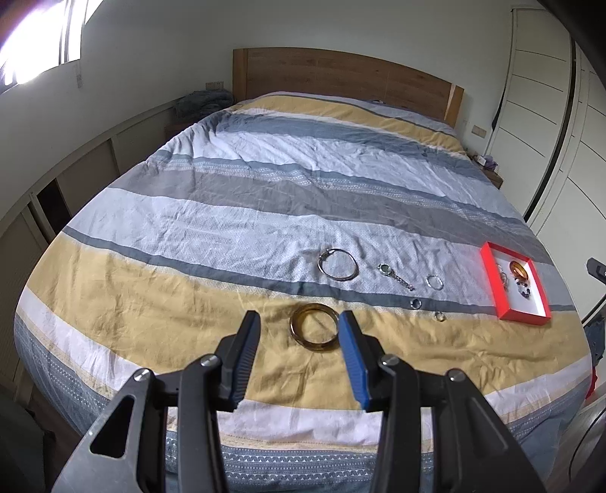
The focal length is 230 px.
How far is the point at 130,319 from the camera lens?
0.938 feet

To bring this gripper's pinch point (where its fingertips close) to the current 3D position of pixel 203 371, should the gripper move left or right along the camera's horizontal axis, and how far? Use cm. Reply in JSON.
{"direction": "left", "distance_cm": 3.4}

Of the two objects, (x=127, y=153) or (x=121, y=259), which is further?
(x=127, y=153)

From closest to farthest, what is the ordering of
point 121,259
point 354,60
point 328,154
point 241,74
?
point 121,259 → point 328,154 → point 354,60 → point 241,74

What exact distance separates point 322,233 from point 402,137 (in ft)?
3.586

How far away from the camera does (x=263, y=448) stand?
0.199 metres

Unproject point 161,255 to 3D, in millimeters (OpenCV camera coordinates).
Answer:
(-257, 0, 378)

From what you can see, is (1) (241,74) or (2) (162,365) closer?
(2) (162,365)

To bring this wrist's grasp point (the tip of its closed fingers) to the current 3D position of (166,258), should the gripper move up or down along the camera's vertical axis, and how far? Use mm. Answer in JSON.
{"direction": "up", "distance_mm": 30}

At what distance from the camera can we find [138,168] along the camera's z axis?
1.937 ft

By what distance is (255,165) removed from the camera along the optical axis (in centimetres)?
66.7

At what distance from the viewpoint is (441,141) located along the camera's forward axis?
119.4 cm

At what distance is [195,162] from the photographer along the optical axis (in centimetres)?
66.3

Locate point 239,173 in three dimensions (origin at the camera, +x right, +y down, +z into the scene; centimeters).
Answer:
(-17.4, -23.6, 62.4)

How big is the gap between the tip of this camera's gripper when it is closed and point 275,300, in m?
0.223

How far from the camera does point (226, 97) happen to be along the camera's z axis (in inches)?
58.37

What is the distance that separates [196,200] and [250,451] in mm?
512

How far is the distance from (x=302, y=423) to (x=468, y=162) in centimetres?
155.4

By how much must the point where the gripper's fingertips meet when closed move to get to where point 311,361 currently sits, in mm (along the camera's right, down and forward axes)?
(15, 105, 154)

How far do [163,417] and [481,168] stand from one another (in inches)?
86.15

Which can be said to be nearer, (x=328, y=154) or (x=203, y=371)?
(x=203, y=371)

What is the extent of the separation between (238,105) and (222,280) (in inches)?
56.47

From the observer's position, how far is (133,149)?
1.154 m

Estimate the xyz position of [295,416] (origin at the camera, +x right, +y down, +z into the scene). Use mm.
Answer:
(-5, 196, 234)

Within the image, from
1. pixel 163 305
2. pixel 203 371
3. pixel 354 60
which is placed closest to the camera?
pixel 203 371

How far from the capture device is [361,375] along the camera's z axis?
73 mm

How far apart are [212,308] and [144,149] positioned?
1.596 metres
